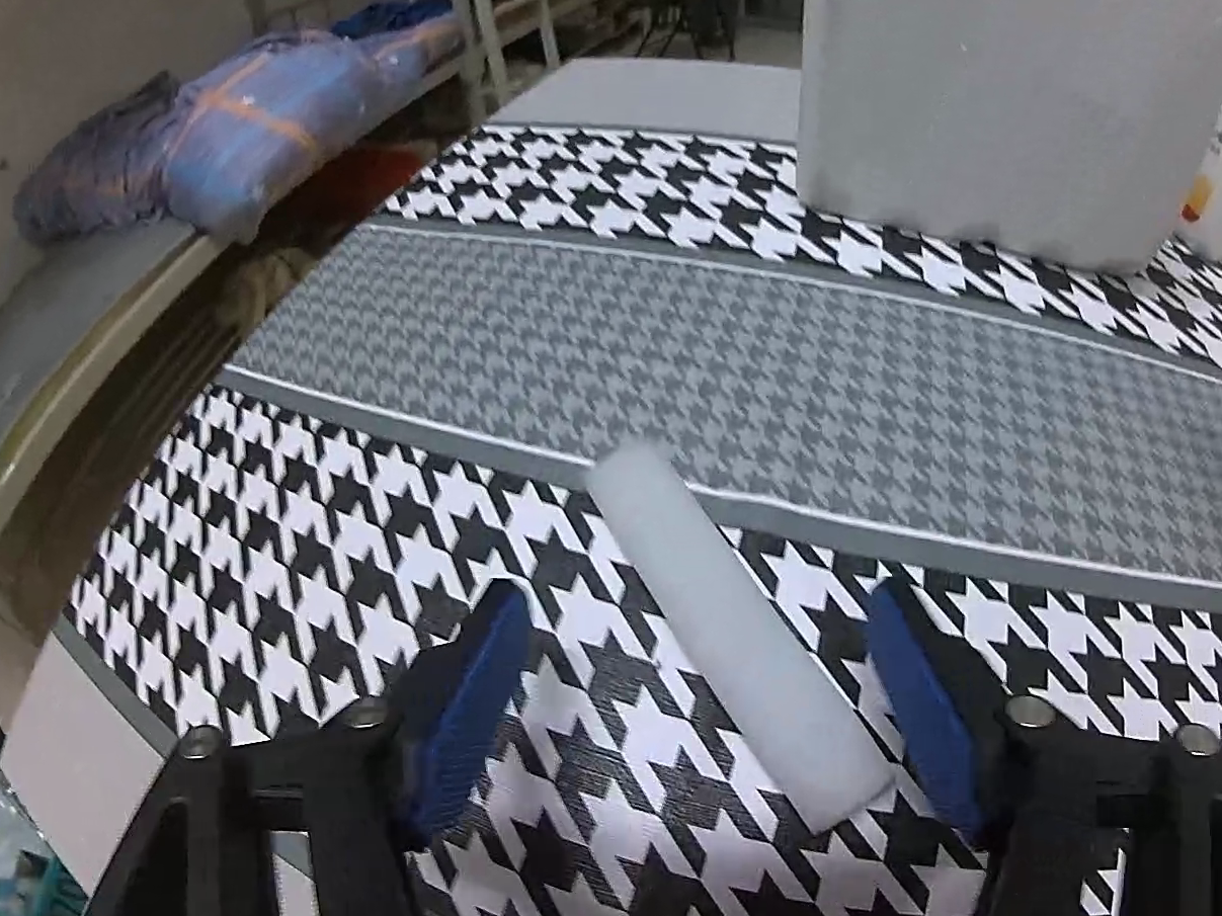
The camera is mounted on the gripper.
The white foam box at (1021, 63) from the white foam stick at (806, 735), distance? I need it in cm. Format: JSON
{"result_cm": 23.6}
